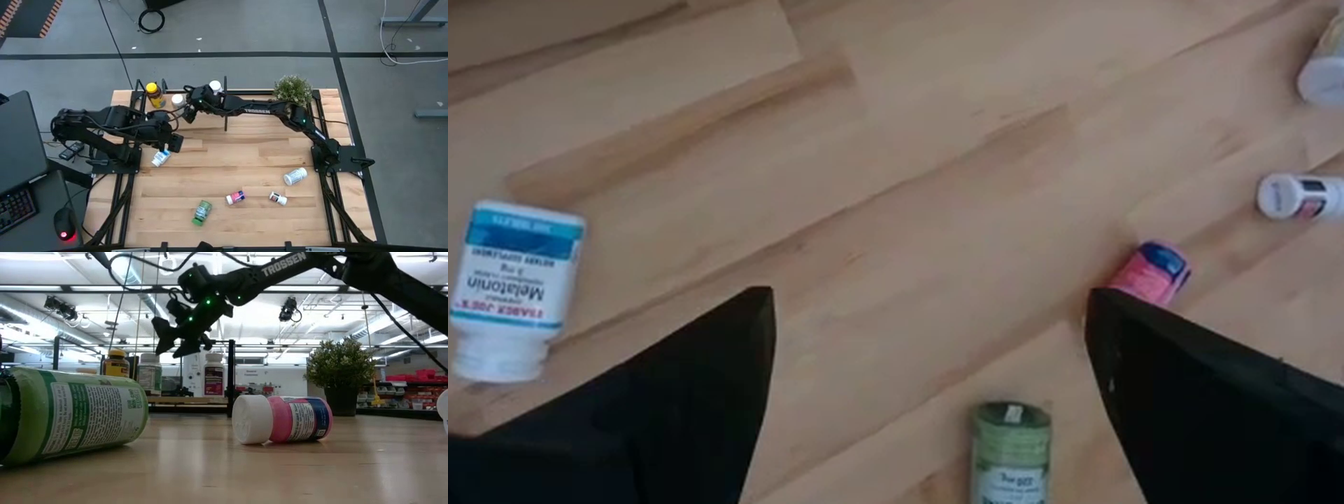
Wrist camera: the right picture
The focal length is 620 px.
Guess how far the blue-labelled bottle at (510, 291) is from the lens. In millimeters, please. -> Looks like 289 mm.
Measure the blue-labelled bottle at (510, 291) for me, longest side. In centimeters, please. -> Probably 8.3 cm.
